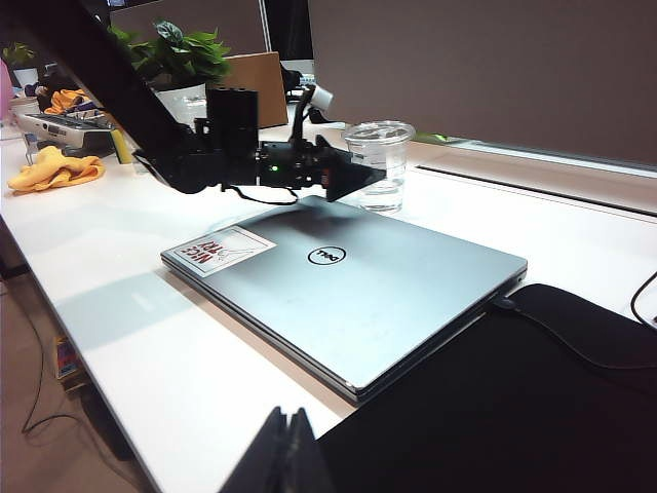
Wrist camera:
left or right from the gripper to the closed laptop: Right.
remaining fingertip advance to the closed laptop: 10.3 inches.
